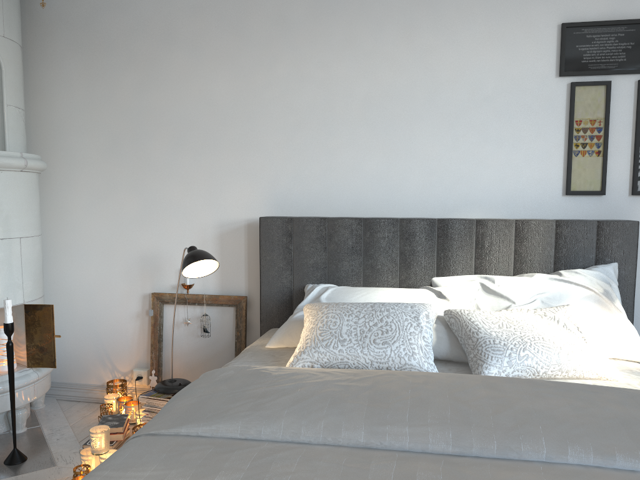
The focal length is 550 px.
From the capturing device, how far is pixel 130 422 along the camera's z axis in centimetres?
278

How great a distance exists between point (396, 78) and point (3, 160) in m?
1.84

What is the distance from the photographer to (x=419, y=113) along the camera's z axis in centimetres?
264

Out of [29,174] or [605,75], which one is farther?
[29,174]

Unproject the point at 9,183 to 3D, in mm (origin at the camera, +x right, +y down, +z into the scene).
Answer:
(-1430, -307, 2548)

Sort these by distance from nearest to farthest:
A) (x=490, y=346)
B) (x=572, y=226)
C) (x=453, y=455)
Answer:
1. (x=453, y=455)
2. (x=490, y=346)
3. (x=572, y=226)

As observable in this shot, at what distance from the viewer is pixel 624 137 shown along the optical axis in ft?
8.11

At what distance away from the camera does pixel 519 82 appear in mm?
2537

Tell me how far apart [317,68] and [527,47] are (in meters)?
0.97

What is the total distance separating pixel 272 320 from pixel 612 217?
164 cm

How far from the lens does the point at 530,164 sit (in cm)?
256

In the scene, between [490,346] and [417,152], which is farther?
[417,152]

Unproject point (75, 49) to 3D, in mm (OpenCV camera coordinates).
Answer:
(-1302, -1067, 2949)

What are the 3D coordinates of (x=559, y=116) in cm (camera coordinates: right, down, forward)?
(109, -61, 252)

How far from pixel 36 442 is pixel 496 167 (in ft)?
8.20

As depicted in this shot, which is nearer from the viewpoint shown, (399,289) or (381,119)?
(399,289)

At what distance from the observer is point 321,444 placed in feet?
4.47

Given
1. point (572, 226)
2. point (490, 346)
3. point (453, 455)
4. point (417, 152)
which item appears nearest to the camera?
point (453, 455)

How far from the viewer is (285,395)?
153cm

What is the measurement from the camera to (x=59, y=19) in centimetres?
295

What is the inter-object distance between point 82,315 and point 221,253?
905 millimetres

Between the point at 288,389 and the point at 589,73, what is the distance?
1955 millimetres

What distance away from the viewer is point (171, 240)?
116 inches
